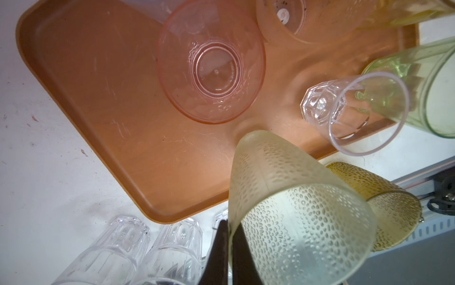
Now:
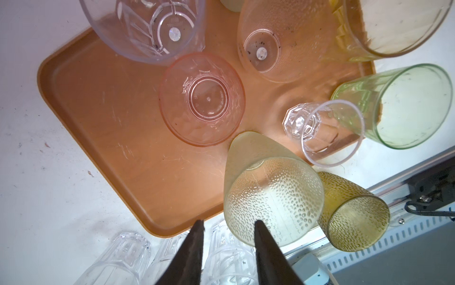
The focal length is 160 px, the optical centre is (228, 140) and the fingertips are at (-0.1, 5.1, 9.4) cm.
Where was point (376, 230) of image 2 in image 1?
[401, 230]
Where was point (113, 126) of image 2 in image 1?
[107, 100]
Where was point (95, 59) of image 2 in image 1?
[84, 16]
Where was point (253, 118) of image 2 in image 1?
[267, 96]
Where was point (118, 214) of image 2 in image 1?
[115, 197]
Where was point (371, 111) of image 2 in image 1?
[419, 90]
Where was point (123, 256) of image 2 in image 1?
[121, 240]
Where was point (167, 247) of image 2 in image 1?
[167, 234]
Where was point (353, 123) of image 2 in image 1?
[389, 105]
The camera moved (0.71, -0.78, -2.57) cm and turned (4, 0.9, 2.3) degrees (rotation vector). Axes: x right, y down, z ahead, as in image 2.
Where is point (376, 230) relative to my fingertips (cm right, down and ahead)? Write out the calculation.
In image 1: (401, 230)
Lens distortion: small
With the camera's turn undone = (401, 230) rotated by (-4, -0.9, -2.3) degrees = (406, 236)
Disparity in x = 406 − 376 = 30 px
Pixels from centre = 406 − 228 = 178 px
Depth = (focal length × move right − pixels from centre × move ahead) / disparity = (160 × 0.71 − 178 × (-2.57)) / 30 = (113.6 − (-457.46)) / 30 = 571.06 / 30 = 19.0 cm
Right of the camera ≈ 17.6 cm
Down from the camera ≈ 10.1 cm
Offset = (right, down, depth) − fingertips = (17.6, 10.1, 19.0) − (-0.1, 5.1, 9.4) = (17.7, 5.0, 9.6) cm
Is that point where the fingertips would close? no
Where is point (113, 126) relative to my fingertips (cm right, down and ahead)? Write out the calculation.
In image 1: (107, 100)
Lens distortion: small
With the camera's turn undone = (107, 100) rotated by (-4, -0.9, -2.3) degrees = (103, 116)
Disparity in x = 103 − 113 = -10 px
Pixels from centre = 103 − 228 = -125 px
Depth = (focal length × move right − pixels from centre × move ahead) / disparity = (160 × 0.71 − (-125) × (-2.57)) / (-10) = (113.6 − 321.25) / (-10) = -207.65 / (-10) = 20.8 cm
Right of the camera ≈ -15.0 cm
Down from the camera ≈ -1.6 cm
Offset = (right, down, depth) − fingertips = (-15.0, -1.6, 20.8) − (-0.1, 5.1, 9.4) = (-14.9, -6.7, 11.4) cm
Is that point where the fingertips would close? no
